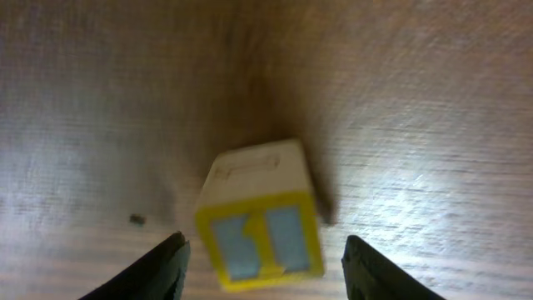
Input: What's the left-right and up-down distance between where the gripper is pointing and the yellow-faced cube at 256,212?
Output: left by 0.2 centimeters / up by 2.8 centimeters
